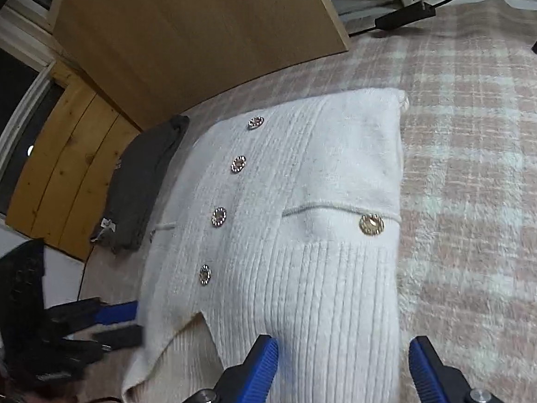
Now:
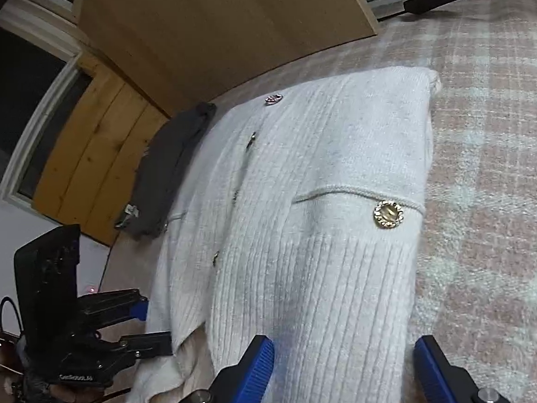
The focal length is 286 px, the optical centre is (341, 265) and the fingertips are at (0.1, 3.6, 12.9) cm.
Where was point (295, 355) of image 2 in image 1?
[303, 348]
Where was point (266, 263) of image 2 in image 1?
[261, 269]
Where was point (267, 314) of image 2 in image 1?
[266, 318]
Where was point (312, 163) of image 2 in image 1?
[298, 180]
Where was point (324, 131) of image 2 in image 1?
[306, 151]
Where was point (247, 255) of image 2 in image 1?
[242, 263]
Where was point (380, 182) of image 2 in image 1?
[362, 198]
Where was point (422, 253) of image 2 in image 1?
[399, 256]
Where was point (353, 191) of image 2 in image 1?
[340, 207]
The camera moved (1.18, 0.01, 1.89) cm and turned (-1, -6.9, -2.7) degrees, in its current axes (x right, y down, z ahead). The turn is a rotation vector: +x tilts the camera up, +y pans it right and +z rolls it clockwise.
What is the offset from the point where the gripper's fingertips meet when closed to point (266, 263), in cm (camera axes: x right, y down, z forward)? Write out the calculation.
Same point in image 1: (261, 269)
Lens distortion: small
Without the rotation = (261, 269) rotated by (1, 6.9, 2.7) degrees = (297, 261)
Parallax in x = 297 − 266 = 31 px
Pixels from centre = 297 − 341 = -44 px
Depth = (focal length × move right − pixels from centre × move ahead) ÷ parallax = (286 × 1.18 − (-44) × 1.89) ÷ 31 = (337.48 − (-83.16)) ÷ 31 = 420.64 ÷ 31 = 13.6 cm
Right of the camera = (x − centre x) × depth ÷ focal length = (266 − 341) × 13.6 ÷ 286 = -3.6 cm
Down from the camera = (y − centre y) × depth ÷ focal length = (263 − 265) × 13.6 ÷ 286 = -0.1 cm
From the fingertips = (right, down, depth) − fingertips = (-3.6, -0.1, 13.6) − (0.1, 3.6, 12.9) = (-3.7, -3.7, 0.7) cm
If I closed now, would that point be between the fingertips? no
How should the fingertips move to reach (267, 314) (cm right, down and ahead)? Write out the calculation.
Same point in image 1: (266, 318)
Lens distortion: small
Without the rotation = (266, 318) rotated by (1, 6.9, 2.7) degrees = (300, 309)
Parallax in x = 300 − 267 = 33 px
Pixels from centre = 300 − 341 = -41 px
Depth = (focal length × move right − pixels from centre × move ahead) ÷ parallax = (286 × 1.18 − (-41) × 1.89) ÷ 33 = (337.48 − (-77.49)) ÷ 33 = 414.97 ÷ 33 = 12.6 cm
Right of the camera = (x − centre x) × depth ÷ focal length = (267 − 341) × 12.6 ÷ 286 = -3.3 cm
Down from the camera = (y − centre y) × depth ÷ focal length = (314 − 265) × 12.6 ÷ 286 = 2.2 cm
From the fingertips = (right, down, depth) − fingertips = (-3.3, 2.2, 12.6) − (0.1, 3.6, 12.9) = (-3.4, -1.4, -0.3) cm
If I closed now, would that point be between the fingertips? maybe
